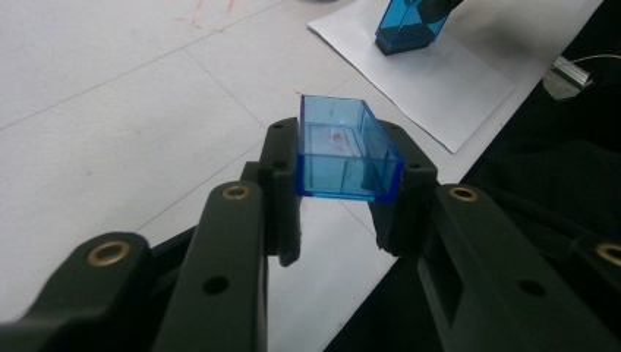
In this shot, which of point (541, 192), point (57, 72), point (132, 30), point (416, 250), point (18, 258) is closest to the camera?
point (416, 250)

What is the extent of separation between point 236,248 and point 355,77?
207 mm

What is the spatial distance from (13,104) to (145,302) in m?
0.19

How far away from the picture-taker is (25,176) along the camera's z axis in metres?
0.16

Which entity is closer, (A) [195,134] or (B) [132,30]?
(A) [195,134]

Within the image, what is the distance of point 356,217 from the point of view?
7.50 inches

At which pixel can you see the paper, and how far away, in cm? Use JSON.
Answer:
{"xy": [441, 81], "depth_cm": 25.9}

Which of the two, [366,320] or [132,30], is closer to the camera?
[366,320]

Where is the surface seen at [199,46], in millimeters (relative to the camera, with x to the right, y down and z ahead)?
(-79, -92, 225)

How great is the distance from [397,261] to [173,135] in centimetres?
15.2

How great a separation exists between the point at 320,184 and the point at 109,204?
5.13 inches

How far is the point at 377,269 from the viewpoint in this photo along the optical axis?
179mm

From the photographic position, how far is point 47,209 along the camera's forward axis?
0.16m

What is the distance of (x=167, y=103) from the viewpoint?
19.8cm

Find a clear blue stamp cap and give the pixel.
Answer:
[344, 151]

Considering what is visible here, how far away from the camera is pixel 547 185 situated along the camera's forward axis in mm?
247

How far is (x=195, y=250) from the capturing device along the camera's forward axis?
0.199 ft

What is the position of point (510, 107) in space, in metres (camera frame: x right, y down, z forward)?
(0.167, -0.057, 0.264)

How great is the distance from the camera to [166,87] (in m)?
0.20
